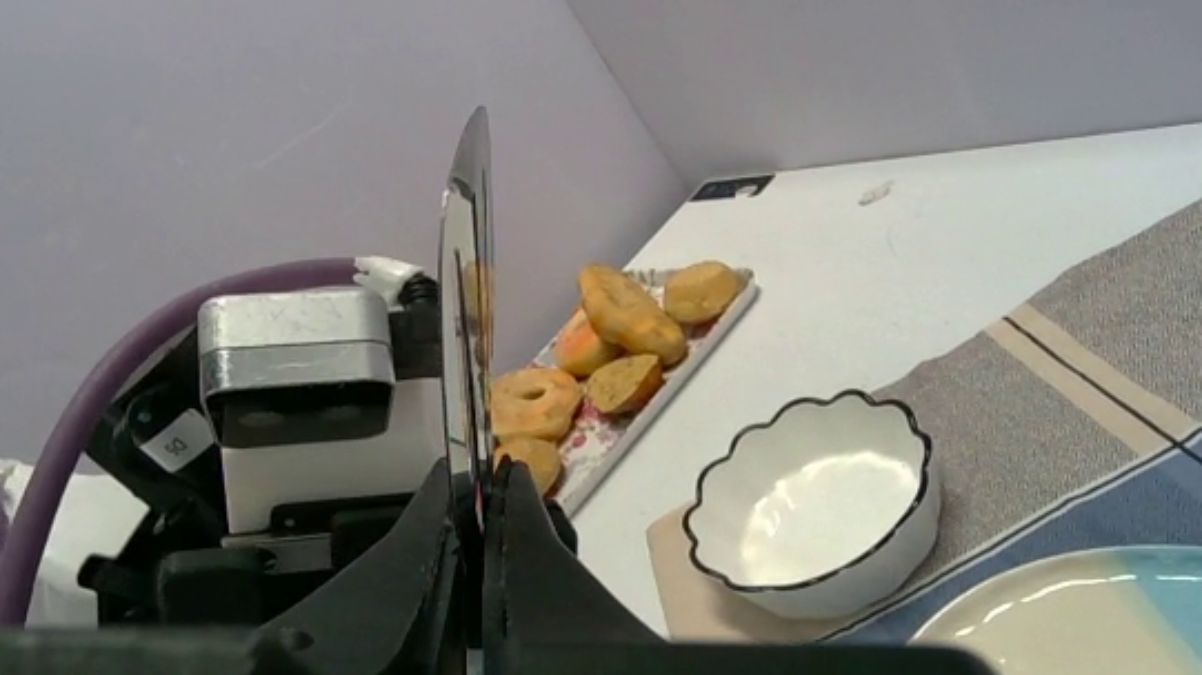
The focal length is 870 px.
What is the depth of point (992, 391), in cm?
49.0
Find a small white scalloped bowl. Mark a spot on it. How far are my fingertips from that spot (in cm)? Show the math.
Where the fingertips would meet: at (486, 483), depth ~ 14.9 cm
Small white scalloped bowl: at (816, 516), depth ~ 49.7 cm
Forward = object depth - fingertip depth = 49.7 - 14.9 = 34.8 cm
Right of the fingertips ~ 17.4 cm
Down from the fingertips ~ 5.8 cm
Total distance = sqrt(forward**2 + right**2 + down**2) = sqrt(34.8**2 + 17.4**2 + 5.8**2) = 39.3 cm
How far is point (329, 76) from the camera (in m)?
0.812
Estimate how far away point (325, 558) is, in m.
0.221
